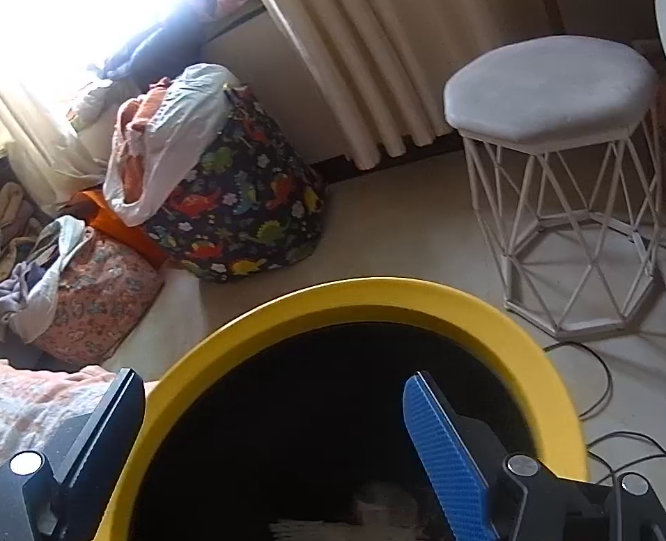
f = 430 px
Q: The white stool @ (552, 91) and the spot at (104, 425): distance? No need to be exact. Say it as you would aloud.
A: Five hundred ninety millimetres.
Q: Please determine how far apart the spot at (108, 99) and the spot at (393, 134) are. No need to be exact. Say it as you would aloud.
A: One thousand eighty-seven millimetres.
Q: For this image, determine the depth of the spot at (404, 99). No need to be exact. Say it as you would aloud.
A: One thousand sixty-seven millimetres.
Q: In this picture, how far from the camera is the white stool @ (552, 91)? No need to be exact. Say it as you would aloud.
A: Four hundred seventy-seven millimetres.
